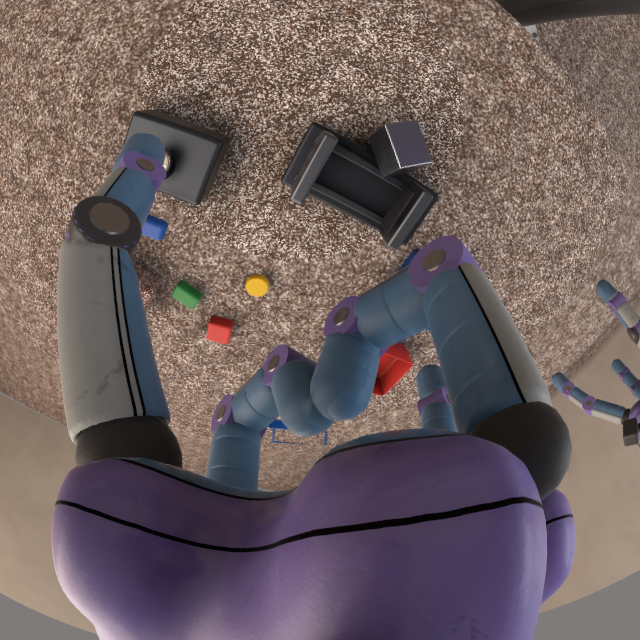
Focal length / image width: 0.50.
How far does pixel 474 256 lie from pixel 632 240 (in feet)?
1.62

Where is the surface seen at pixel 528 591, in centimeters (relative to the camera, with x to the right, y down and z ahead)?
(2.2, 2.8, 2.0)

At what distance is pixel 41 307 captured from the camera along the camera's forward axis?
0.54 metres

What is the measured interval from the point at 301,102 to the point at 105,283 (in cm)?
42.7

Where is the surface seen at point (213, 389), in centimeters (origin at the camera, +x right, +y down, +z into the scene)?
(-24.9, 16.3, 71.1)

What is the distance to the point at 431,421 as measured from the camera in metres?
0.17

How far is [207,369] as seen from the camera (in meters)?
0.67

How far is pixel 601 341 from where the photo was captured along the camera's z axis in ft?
6.12

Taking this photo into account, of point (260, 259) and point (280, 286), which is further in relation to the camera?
point (280, 286)

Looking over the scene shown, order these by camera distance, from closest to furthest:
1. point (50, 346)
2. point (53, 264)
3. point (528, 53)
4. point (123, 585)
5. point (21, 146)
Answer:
1. point (123, 585)
2. point (528, 53)
3. point (21, 146)
4. point (53, 264)
5. point (50, 346)

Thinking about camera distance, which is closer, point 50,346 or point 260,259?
point 260,259

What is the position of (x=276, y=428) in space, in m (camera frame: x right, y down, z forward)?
(-0.279, 0.695, 1.962)

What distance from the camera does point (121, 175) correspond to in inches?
3.37

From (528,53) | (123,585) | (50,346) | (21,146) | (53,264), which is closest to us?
(123,585)

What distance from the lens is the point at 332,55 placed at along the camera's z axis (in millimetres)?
330

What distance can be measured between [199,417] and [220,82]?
2.10 metres

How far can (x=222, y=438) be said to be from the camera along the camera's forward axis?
5.26 inches

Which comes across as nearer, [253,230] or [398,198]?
[398,198]

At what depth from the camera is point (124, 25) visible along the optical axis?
0.847 ft

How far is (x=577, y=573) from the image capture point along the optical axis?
1252 mm

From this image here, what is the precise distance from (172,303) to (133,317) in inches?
21.71

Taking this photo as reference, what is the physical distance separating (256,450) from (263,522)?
10.2 centimetres

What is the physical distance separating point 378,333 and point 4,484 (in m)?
3.24
